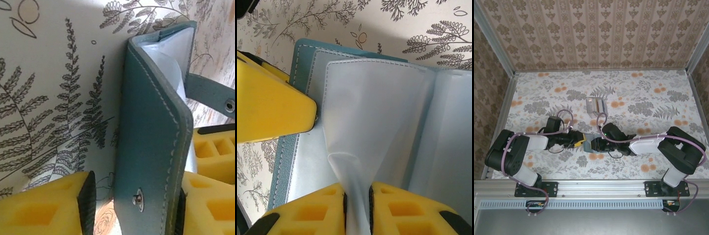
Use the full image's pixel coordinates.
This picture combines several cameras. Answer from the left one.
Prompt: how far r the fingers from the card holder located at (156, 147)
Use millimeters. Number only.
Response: 17

